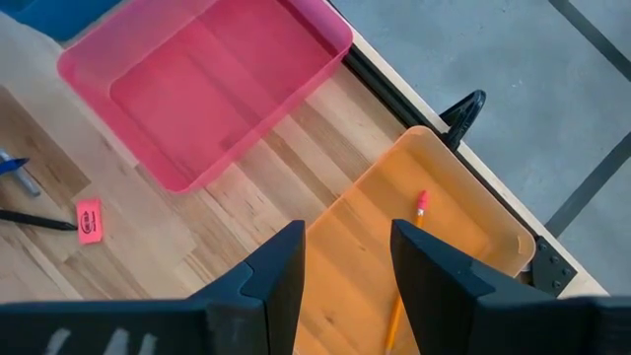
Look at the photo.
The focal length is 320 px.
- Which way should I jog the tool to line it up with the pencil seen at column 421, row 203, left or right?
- My answer: right.
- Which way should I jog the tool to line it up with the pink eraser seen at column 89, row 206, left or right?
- My answer: left.
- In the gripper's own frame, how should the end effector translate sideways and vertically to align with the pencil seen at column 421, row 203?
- To line the gripper up with the pencil seen at column 421, row 203 in its own frame, it should move 10.9 cm right and 10.8 cm down.
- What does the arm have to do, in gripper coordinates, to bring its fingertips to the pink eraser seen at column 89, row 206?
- Move 27.4 cm left, 10.0 cm down and 22.7 cm forward.
